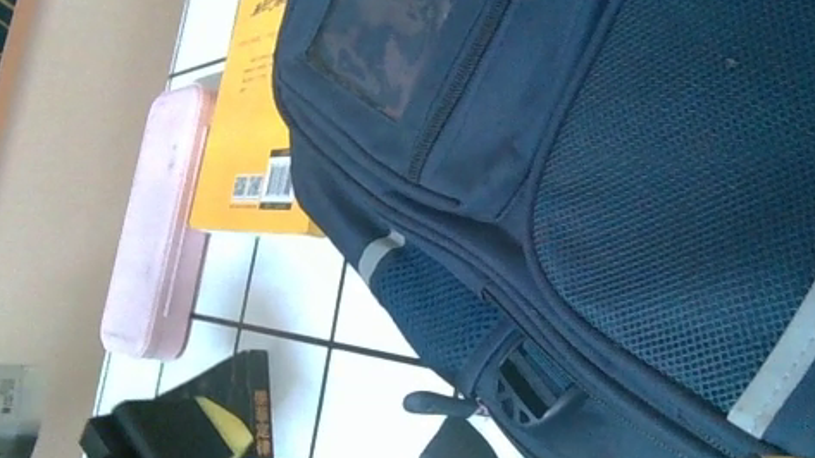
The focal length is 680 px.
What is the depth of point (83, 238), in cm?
58.0
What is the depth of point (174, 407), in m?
0.32
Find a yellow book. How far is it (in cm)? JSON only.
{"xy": [254, 49], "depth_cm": 47.2}
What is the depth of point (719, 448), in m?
0.18
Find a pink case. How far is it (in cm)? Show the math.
Position in the image: (157, 229)
Edge pixels: (137, 357), (198, 85)
Apparent size = √((198 - 137)² + (357 - 85)²) = 279 px
True size ≈ 20.1 cm
Depth = focal length × true size / apparent size = 680 × 20.1 / 279 = 49.0 cm
